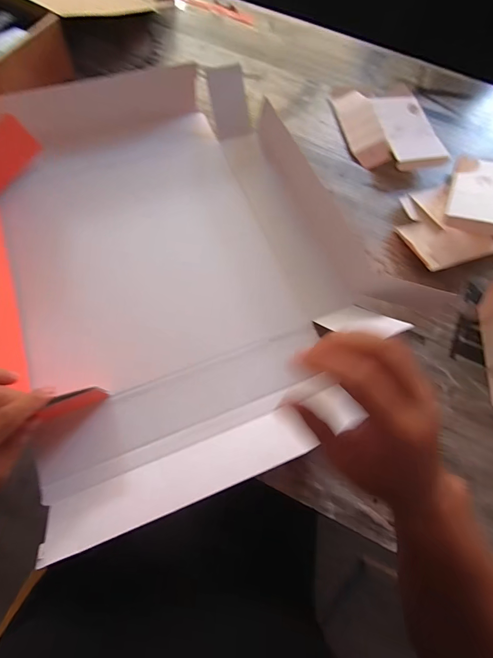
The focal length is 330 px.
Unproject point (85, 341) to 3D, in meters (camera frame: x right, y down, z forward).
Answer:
(-0.213, 0.016, 0.407)

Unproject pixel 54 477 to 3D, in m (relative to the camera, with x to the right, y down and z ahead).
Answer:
(-0.211, 0.161, 0.336)

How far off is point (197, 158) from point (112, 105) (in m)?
0.158

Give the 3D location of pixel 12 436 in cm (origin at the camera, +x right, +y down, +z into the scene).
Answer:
(-22.4, 10.2, 28.8)

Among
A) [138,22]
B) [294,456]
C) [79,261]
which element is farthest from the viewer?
[138,22]

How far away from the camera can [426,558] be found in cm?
26.9

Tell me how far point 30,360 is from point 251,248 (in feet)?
1.089

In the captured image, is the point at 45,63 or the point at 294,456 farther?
the point at 45,63

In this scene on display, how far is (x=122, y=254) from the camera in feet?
1.495

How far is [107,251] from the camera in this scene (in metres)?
0.449

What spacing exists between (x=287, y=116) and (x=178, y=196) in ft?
0.824

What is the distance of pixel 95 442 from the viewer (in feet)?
1.182

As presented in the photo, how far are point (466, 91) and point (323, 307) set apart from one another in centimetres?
53.0

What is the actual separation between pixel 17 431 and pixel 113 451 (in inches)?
4.19

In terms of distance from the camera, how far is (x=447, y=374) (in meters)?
0.453

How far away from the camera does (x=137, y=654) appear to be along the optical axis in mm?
425

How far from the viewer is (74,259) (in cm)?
42.7

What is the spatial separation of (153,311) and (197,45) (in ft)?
1.741

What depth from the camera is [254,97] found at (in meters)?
0.575

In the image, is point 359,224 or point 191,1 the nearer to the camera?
point 359,224

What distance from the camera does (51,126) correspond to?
459 mm

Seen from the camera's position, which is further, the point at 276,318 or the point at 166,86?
the point at 166,86

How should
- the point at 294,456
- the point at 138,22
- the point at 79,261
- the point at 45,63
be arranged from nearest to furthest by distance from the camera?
the point at 294,456, the point at 79,261, the point at 45,63, the point at 138,22
